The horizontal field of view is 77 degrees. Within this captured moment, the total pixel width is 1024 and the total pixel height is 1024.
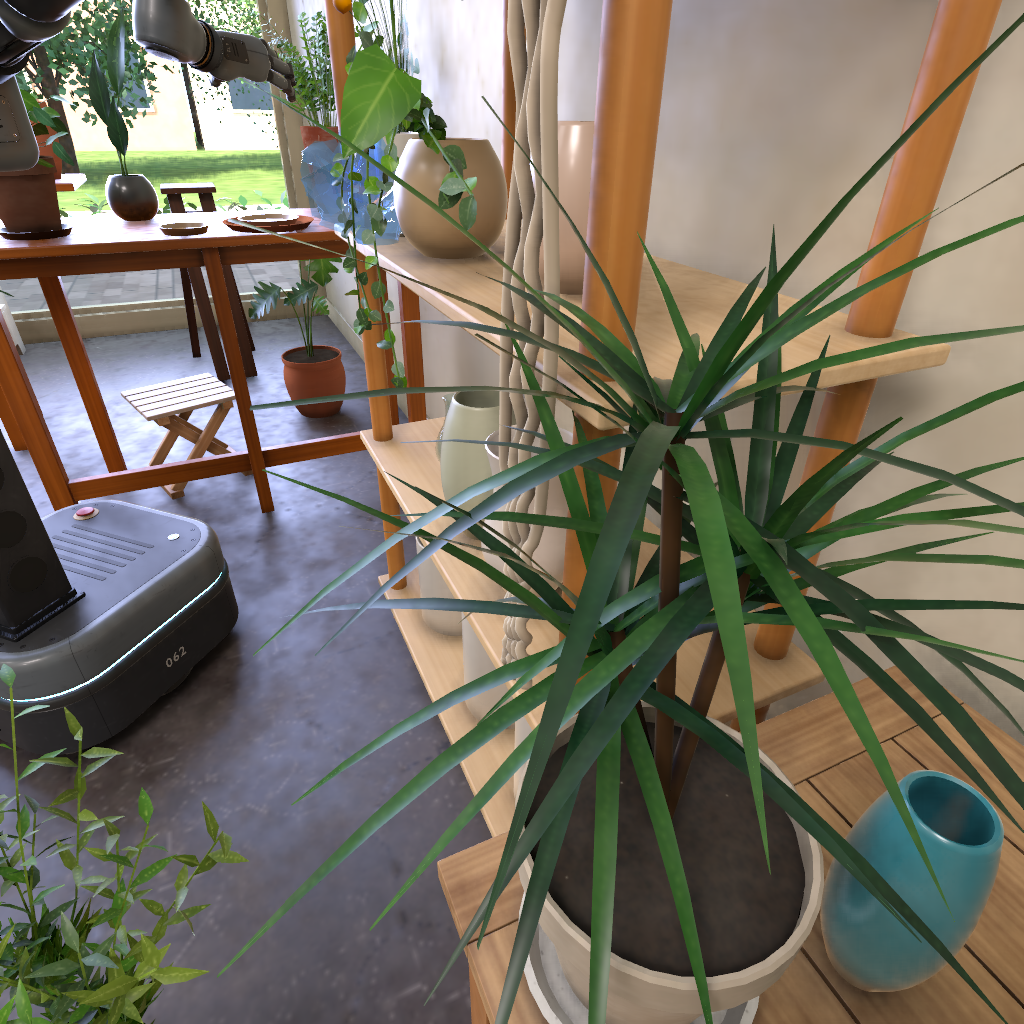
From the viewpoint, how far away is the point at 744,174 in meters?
0.74

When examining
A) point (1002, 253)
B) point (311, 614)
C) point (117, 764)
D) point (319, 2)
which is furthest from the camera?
point (319, 2)

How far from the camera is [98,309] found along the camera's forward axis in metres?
3.19

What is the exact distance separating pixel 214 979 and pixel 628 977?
0.83 m

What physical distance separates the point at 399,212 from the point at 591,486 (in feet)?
1.83

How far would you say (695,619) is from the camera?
27.1 cm

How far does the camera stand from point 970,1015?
15.27 inches

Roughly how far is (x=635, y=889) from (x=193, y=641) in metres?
1.17

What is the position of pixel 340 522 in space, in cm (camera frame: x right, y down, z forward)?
(-48.3, 3.0, 179.5)

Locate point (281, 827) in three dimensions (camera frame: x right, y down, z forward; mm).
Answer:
(-372, 509, 1029)

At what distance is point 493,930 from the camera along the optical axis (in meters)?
0.43

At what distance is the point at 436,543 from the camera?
0.25 meters

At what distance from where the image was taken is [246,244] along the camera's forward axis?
4.829 feet

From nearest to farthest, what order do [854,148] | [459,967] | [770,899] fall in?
[770,899], [854,148], [459,967]

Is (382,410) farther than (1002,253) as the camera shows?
Yes

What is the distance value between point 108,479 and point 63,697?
2.539 feet

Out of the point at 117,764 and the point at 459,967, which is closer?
the point at 459,967

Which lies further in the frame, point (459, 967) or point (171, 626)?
point (171, 626)

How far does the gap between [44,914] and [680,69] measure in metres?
1.06

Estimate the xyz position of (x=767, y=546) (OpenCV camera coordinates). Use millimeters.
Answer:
(91, 12, 226)

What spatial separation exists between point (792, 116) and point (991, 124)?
211 mm

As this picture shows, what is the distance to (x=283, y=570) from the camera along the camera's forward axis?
5.263ft

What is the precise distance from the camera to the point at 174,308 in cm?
329.6
